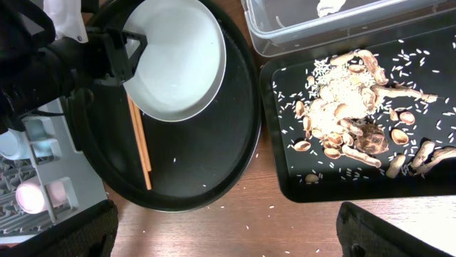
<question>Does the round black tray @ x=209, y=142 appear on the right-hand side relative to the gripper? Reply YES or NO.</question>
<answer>NO</answer>
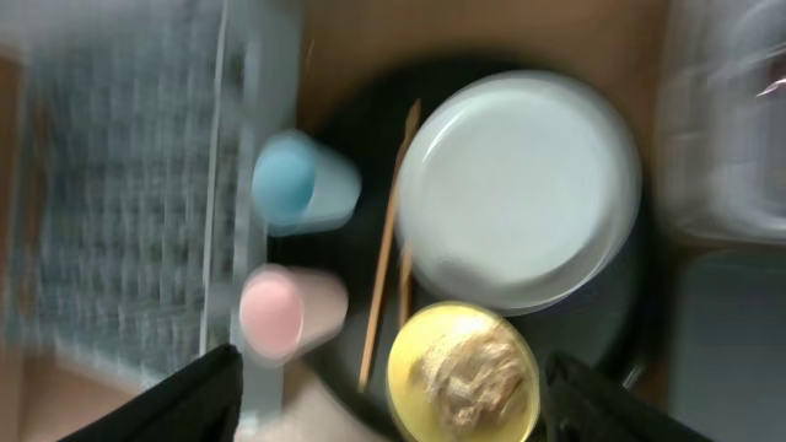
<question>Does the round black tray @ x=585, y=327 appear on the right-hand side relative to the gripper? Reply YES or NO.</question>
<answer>YES</answer>
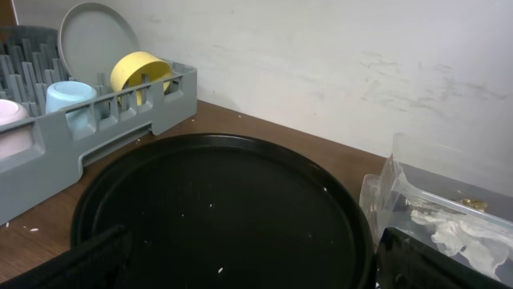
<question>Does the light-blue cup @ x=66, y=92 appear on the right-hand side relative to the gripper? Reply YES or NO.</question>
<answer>NO</answer>
